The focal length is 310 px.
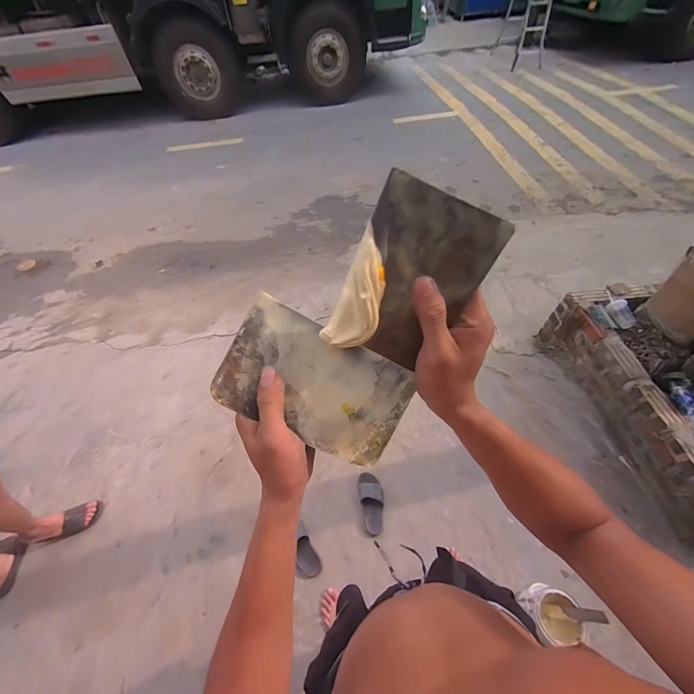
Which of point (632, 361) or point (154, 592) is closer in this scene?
point (154, 592)

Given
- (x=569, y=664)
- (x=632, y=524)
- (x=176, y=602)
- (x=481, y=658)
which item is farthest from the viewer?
(x=632, y=524)

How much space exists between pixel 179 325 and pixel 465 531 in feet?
7.070

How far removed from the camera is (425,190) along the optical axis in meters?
0.216

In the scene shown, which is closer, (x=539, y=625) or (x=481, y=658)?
(x=481, y=658)

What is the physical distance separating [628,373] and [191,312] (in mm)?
2640

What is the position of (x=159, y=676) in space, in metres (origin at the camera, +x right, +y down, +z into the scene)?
(-0.643, 1.131, 1.060)

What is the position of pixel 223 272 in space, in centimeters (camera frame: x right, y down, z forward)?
(-106.9, -64.2, 268.1)

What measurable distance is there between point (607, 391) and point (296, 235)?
8.041 ft

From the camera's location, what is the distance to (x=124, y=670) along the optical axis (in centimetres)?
106.2

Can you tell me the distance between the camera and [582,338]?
60.65 inches

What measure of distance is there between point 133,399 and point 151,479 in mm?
523

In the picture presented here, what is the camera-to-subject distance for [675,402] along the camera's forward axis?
1.270 meters

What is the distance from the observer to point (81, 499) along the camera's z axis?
1442 millimetres

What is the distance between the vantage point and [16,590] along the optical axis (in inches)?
47.96

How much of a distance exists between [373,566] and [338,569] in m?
0.141

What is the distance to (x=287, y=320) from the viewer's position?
28.1 centimetres

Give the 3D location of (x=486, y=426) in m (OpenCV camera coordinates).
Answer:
(0.131, 0.075, 0.291)

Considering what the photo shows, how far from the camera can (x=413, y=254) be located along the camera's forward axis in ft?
0.786

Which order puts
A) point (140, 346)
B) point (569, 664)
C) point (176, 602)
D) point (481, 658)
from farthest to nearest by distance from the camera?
1. point (140, 346)
2. point (176, 602)
3. point (481, 658)
4. point (569, 664)

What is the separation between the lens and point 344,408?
0.958 feet

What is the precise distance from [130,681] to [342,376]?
1532 mm

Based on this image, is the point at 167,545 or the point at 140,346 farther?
the point at 140,346
